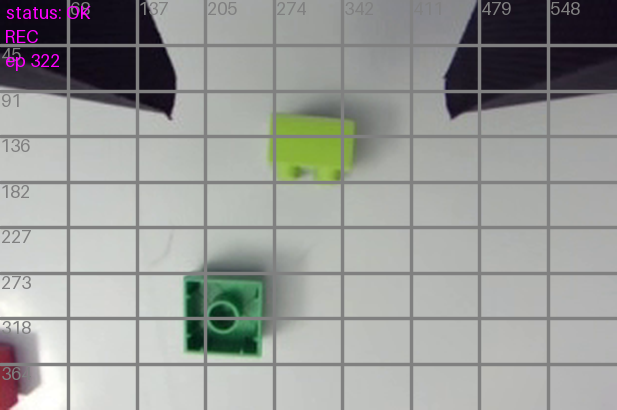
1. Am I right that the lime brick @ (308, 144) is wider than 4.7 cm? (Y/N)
N
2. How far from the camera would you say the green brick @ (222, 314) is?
18.1 cm
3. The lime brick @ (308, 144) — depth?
16.2 cm
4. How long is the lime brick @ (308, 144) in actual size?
3.1 cm
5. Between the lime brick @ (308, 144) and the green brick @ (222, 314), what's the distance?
7.8 cm
